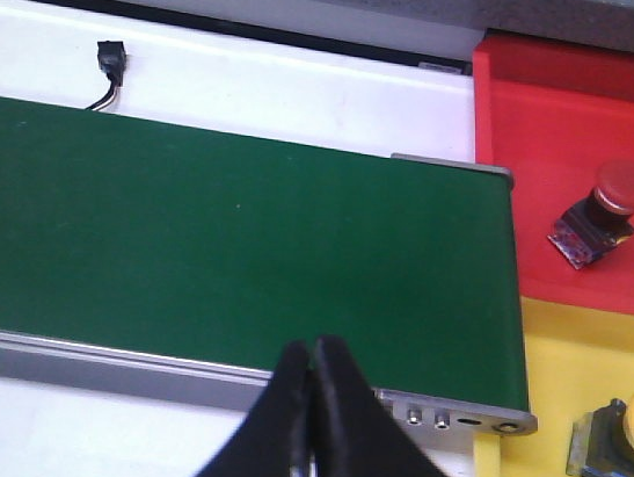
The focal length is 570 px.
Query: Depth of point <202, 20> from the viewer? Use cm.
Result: 51.6 cm
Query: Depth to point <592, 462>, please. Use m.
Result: 0.313 m
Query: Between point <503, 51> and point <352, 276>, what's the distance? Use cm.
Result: 28.5 cm
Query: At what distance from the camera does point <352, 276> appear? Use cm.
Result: 31.1 cm
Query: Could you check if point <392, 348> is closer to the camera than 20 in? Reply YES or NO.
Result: YES
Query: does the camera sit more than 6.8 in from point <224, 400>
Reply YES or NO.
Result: YES
